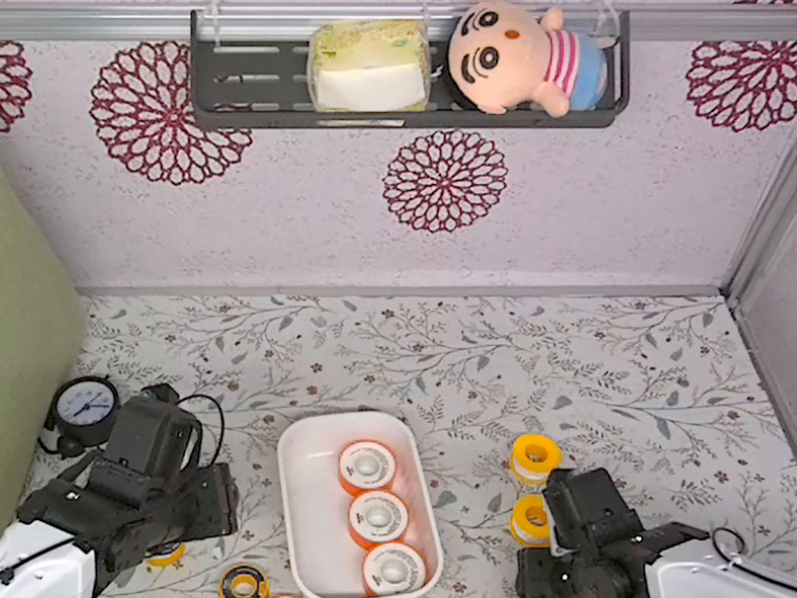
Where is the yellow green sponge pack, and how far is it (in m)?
(358, 67), 0.923 m
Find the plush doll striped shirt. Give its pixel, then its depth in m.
(517, 60), 0.863 m
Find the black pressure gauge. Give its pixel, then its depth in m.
(86, 410), 1.074 m
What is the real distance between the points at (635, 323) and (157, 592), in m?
0.763
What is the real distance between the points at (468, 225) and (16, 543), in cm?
84.1
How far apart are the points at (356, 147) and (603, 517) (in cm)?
59.4
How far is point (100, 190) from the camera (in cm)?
114.8
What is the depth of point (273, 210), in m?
1.183
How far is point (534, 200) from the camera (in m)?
1.184
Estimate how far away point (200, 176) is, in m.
1.140
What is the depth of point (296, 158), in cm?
112.5
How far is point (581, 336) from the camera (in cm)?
119.8
